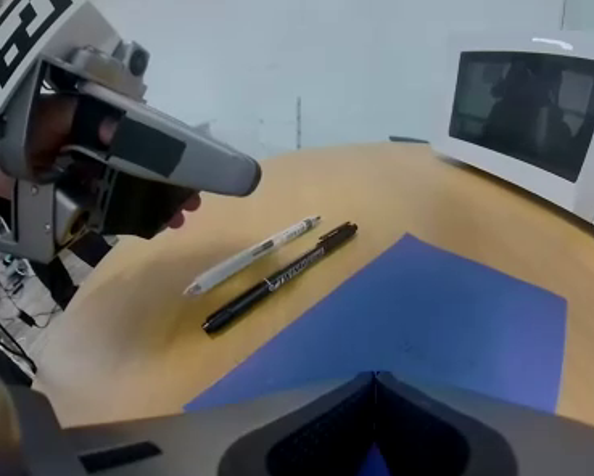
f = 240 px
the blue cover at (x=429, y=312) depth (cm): 13.3
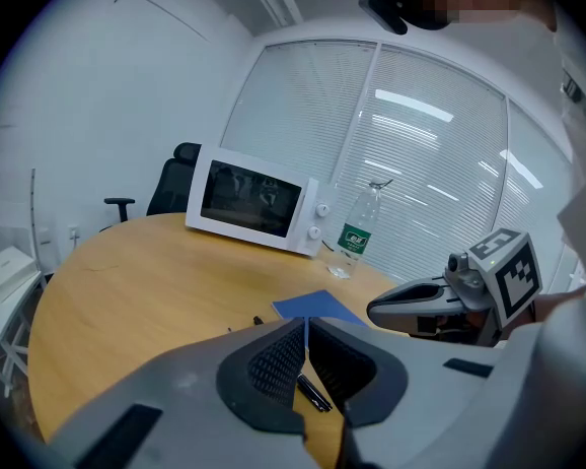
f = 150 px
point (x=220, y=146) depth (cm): 125.7
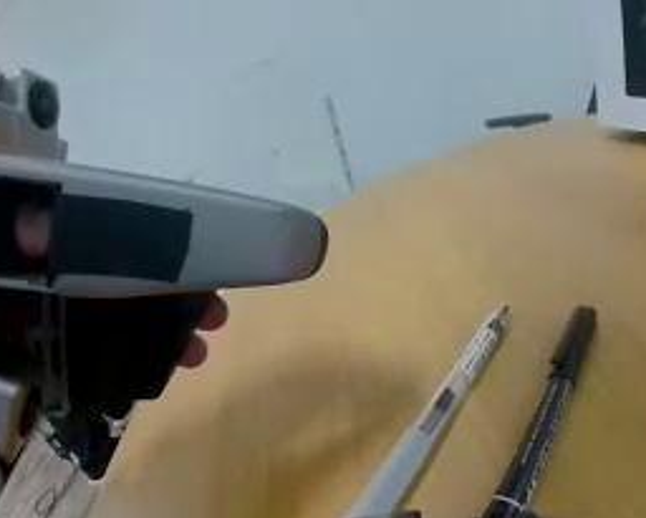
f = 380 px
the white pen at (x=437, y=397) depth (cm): 13.9
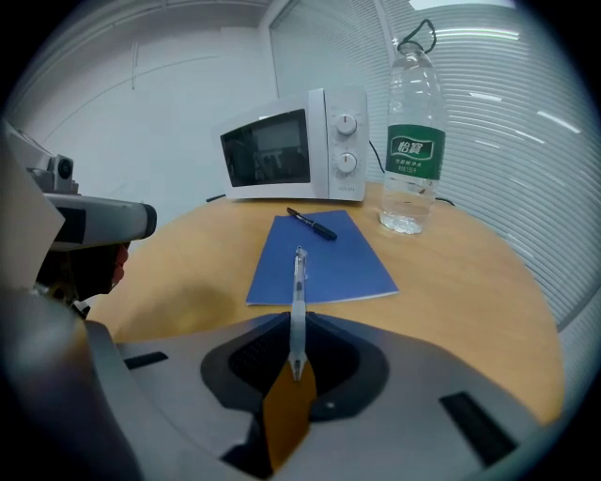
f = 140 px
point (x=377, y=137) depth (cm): 55.4
